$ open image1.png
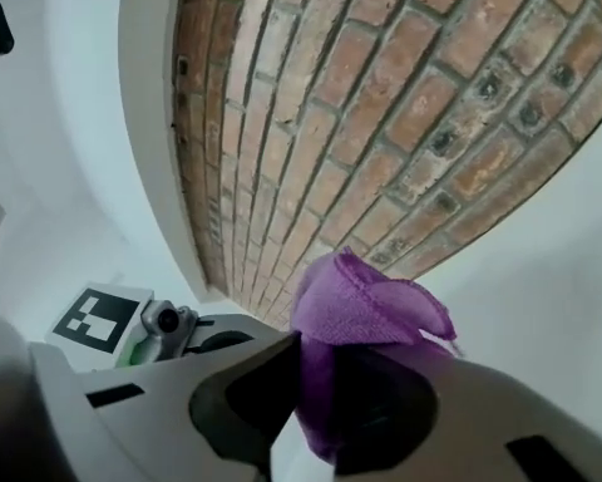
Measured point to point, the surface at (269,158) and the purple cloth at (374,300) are 35.4cm apart.
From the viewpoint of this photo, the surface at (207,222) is 67.5cm away.
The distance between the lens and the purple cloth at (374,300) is 7.8cm.
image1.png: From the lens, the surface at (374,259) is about 39.5cm away.
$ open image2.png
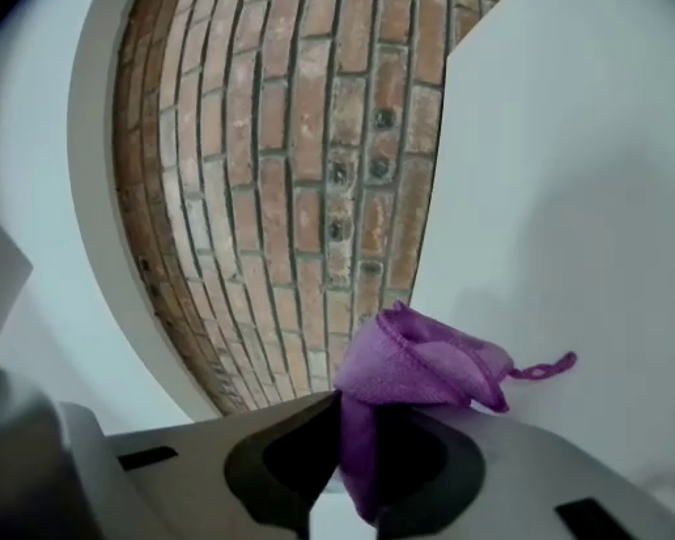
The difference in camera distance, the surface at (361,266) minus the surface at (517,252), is 23.9cm.
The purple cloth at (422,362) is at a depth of 7.6cm.
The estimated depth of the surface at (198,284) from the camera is 43.5cm.
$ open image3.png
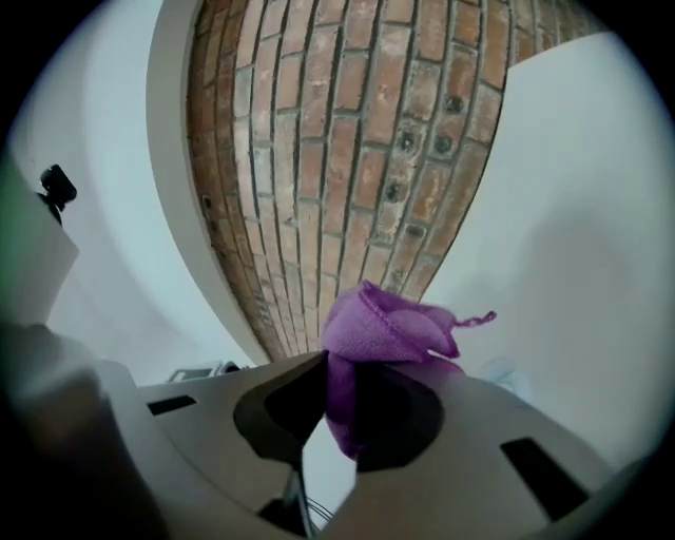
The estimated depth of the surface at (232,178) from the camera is 32.7cm.
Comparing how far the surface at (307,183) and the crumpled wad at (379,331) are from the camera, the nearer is the crumpled wad at (379,331).
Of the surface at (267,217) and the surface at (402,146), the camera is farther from the surface at (267,217).
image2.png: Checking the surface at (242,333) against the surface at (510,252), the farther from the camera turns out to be the surface at (242,333).
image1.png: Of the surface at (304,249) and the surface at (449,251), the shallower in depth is the surface at (449,251).
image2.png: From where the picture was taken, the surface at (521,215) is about 12.4cm away.
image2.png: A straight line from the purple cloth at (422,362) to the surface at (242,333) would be 51.1cm long.
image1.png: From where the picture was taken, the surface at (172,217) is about 57.8cm away.
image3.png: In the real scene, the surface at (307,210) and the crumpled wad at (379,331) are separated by 32.9cm, point to point.
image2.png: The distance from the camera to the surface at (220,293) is 43.7cm.
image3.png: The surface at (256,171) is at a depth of 30.7cm.
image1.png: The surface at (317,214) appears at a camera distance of 39.3cm.
